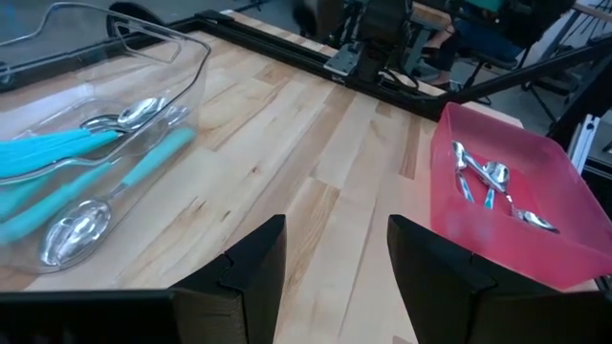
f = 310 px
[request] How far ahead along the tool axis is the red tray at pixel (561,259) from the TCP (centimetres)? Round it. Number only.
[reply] 17
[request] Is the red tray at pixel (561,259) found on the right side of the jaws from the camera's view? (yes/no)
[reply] yes
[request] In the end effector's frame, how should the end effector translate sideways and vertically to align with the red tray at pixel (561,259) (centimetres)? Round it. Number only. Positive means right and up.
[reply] (25, -13)
